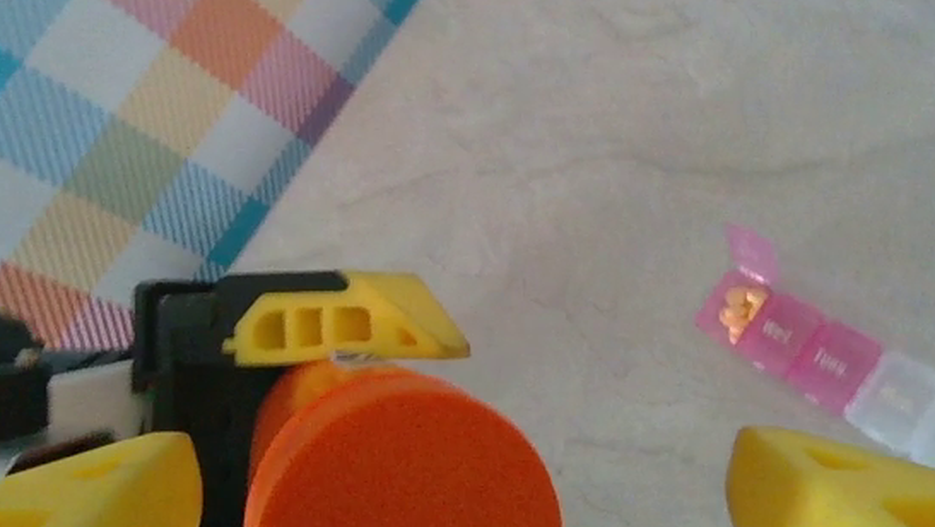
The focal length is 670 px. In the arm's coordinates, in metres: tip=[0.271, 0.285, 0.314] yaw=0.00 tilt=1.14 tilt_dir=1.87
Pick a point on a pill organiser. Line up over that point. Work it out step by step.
Pill organiser: pixel (891, 397)
Where the gripper would land: (525, 490)
Error right in the image ~ 0.055 m
Error up in the image ~ 0.077 m
Image right, in the arm's axes = (cos(yaw), sin(yaw)) = (cos(0.00), sin(0.00)) = (1.000, 0.000)
Image up, in the arm's axes = (-sin(yaw), cos(yaw)) = (0.000, 1.000)
Move = error right * image right + error up * image up = 0.055 * (1.000, 0.000) + 0.077 * (0.000, 1.000) = (0.055, 0.077) m
Goal = tip + move = (0.271, 0.285) + (0.055, 0.077) = (0.326, 0.362) m
Distance to move = sqrt(0.055**2 + 0.077**2) = 0.095 m
Lined up before the move (within 0.02 m)? 0.095 >= 0.02, so no
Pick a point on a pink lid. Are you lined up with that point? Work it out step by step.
Pink lid: pixel (751, 252)
Where the gripper would land: (525, 490)
Error right in the image ~ 0.013 m
Error up in the image ~ 0.177 m
Image right, in the arm's axes = (cos(yaw), sin(yaw)) = (cos(0.00), sin(0.00)) = (1.000, 0.000)
Image up, in the arm's axes = (-sin(yaw), cos(yaw)) = (0.000, 1.000)
Move = error right * image right + error up * image up = 0.013 * (1.000, 0.000) + 0.177 * (0.000, 1.000) = (0.013, 0.177) m
Goal = tip + move = (0.271, 0.285) + (0.013, 0.177) = (0.284, 0.462) m
Distance to move = sqrt(0.013**2 + 0.177**2) = 0.177 m
Lined up (within 0.02 m)? 0.177 >= 0.02, so no
